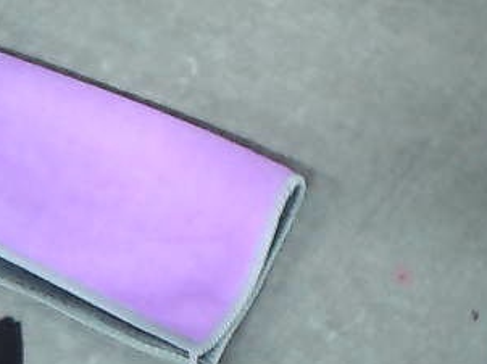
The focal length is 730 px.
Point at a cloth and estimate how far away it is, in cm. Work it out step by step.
Location: (81, 186)
Endpoints: (19, 292), (117, 93)
Span in pixels = √((117 - 19)² + (292 - 93)²) = 222 px
Real span ≈ 11.7 cm
Depth = focal length × real span / span in pixels = 730 × 11.7 / 222 = 38.5 cm
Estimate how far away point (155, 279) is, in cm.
37.1
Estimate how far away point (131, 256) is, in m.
0.379
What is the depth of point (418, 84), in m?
0.376
